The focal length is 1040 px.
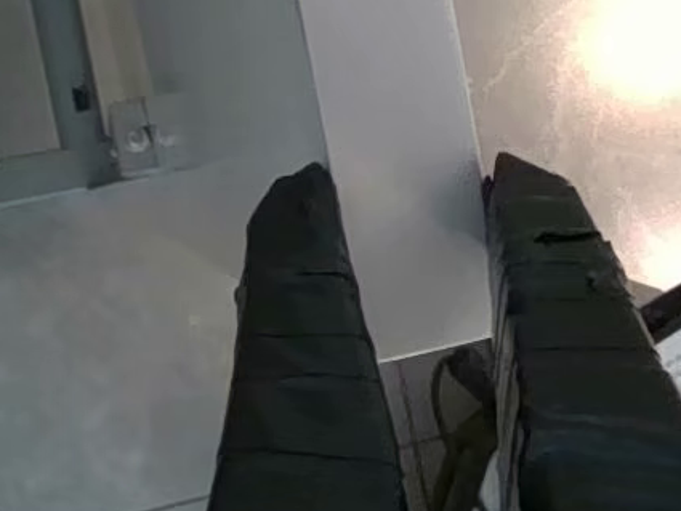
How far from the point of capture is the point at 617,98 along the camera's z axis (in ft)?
3.123

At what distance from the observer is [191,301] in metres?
0.879

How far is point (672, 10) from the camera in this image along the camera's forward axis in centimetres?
95.7

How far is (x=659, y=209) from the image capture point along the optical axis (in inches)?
38.13

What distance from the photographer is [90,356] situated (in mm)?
864

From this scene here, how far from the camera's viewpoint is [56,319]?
855mm

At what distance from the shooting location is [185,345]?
88.1 centimetres

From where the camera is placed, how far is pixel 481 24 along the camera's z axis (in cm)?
92.3
